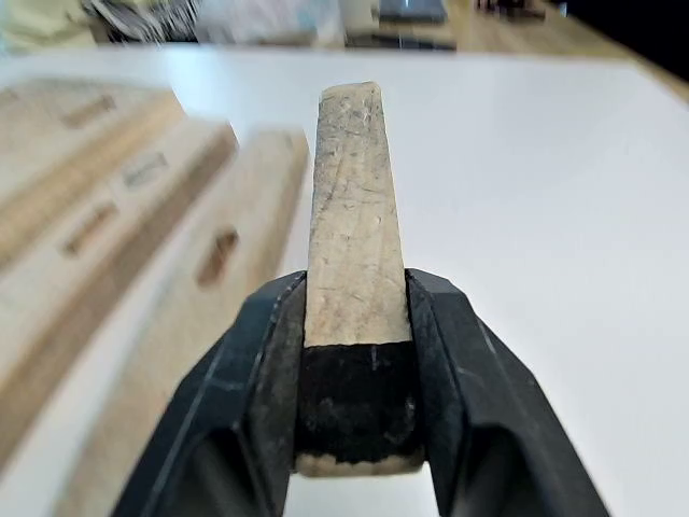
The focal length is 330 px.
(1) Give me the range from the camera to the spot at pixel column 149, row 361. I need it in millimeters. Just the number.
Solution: 105
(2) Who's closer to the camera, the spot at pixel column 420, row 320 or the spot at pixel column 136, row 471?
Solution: spot at pixel column 136, row 471
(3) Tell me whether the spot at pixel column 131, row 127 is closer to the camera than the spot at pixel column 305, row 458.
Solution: No.
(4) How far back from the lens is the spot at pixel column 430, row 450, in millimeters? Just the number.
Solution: 67
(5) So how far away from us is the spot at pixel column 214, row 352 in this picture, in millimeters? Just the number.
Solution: 64
